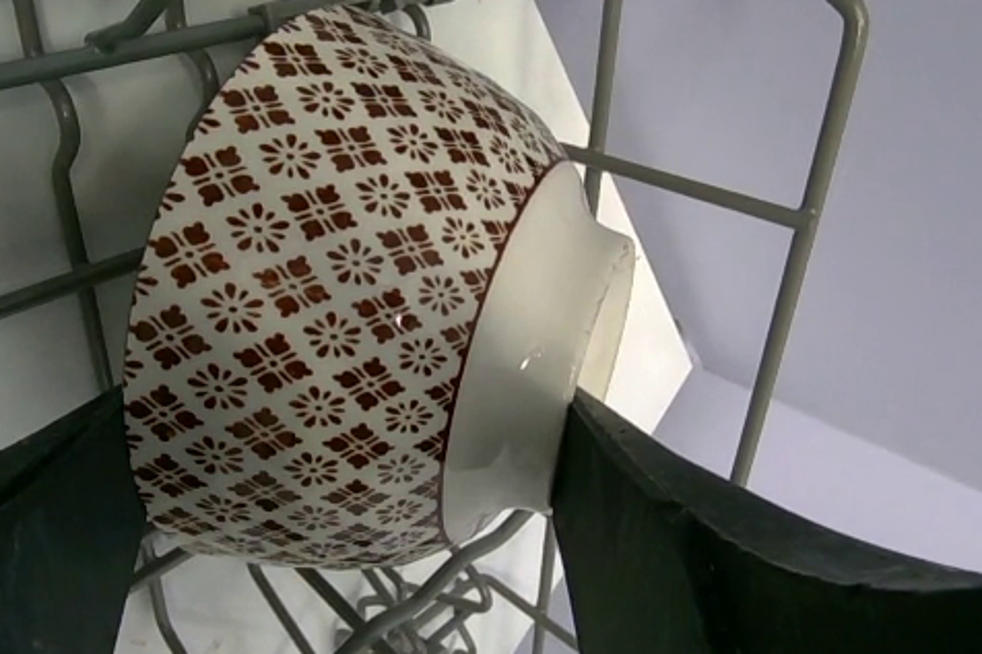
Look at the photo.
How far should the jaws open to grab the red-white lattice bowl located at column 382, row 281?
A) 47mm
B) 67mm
B)
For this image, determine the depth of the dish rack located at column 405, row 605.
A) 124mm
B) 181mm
B)
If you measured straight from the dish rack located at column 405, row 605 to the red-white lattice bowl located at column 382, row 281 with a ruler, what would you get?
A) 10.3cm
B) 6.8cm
A)
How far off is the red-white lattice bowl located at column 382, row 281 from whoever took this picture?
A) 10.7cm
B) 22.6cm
A)
